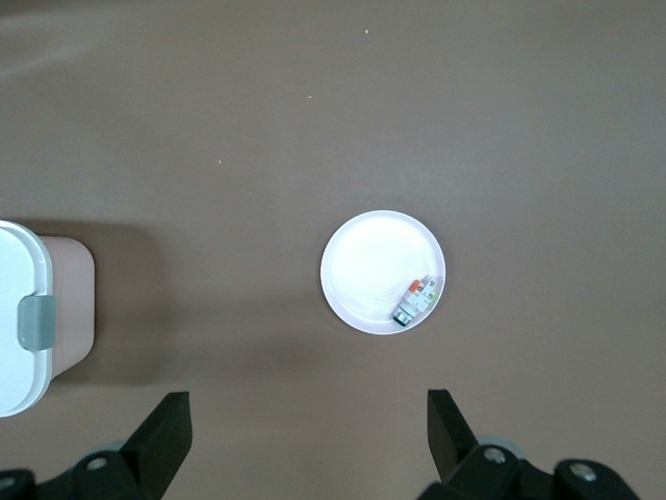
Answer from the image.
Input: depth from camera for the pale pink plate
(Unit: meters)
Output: 0.613
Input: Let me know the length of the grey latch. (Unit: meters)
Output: 0.065
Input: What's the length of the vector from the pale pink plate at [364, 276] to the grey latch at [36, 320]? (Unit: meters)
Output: 0.423
